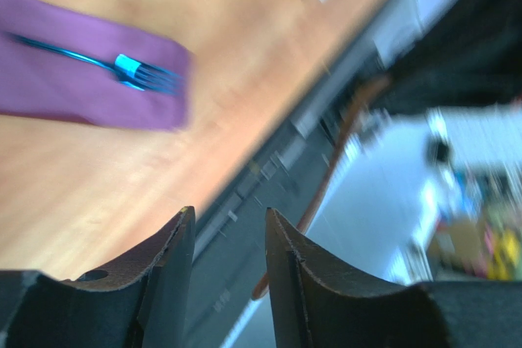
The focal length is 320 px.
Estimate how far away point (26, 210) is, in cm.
25.2
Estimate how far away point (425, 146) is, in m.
0.766
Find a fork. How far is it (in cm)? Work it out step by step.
Location: (139, 74)
Edge pixels: (40, 41), (179, 88)
Span in the image = √((179 − 40)² + (88 − 41)²) = 147 px
Real span ≈ 12.2 cm
Depth = focal length × real span ÷ span in the image = 320 × 12.2 ÷ 147 = 26.6 cm
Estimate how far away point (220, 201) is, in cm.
38.1
